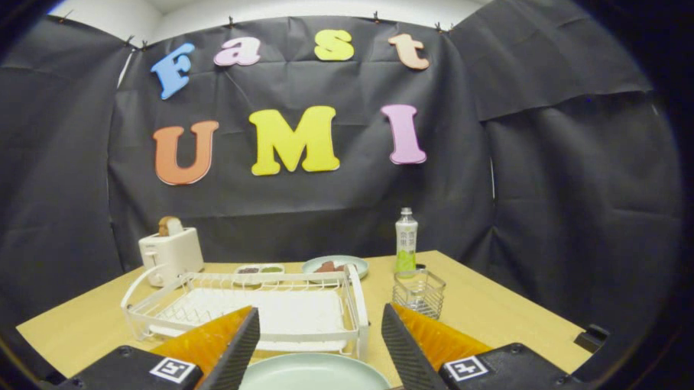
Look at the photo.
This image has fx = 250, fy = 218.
> Camera distance of the white toaster at [171, 253]? Answer in millimeters. Just the number.
502
> Which of the pale green plate at [296, 377] and the white dish rack at [299, 312] is at the front, depth-wise?
pale green plate
> Which is nearer to the camera, would you say: the spot at pixel [345, 235] or the bottle at [406, 240]?
bottle at [406, 240]
> Tell me the distance from the camera to the spot at pixel [143, 344]. Answer in millimeters. Just the number.
220
> Need depth of the spot at pixel [457, 253] from the camera. Answer in millimeters. Just the number.
982
> Tell me the distance from the camera to the spot at pixel [303, 293]. Answer in millimeters. Just the number.
516
> Looking at this photo, what's the depth of the spot at pixel [160, 256]? Answer in millimeters. Just the number.
483
